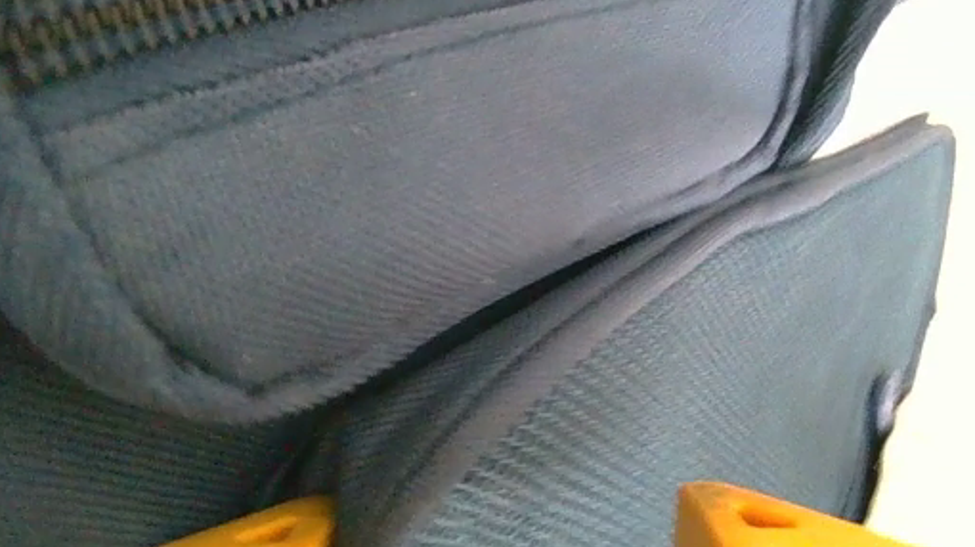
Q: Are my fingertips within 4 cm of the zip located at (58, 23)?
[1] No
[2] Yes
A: 1
